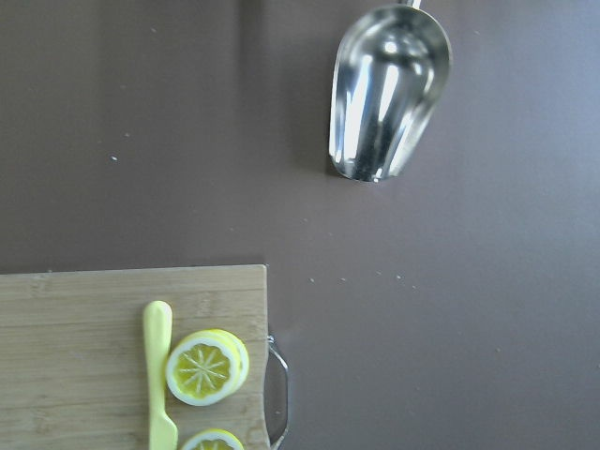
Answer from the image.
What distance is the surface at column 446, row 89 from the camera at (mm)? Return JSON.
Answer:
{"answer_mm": 413}
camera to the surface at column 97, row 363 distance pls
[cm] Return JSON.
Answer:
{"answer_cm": 36.1}
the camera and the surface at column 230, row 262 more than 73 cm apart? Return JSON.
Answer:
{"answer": false}
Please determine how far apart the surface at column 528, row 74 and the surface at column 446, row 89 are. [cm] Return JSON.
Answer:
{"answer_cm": 8.5}
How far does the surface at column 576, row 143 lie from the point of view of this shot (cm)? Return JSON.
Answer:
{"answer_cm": 42.7}
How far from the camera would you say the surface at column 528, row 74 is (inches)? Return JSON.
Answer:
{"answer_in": 16.6}
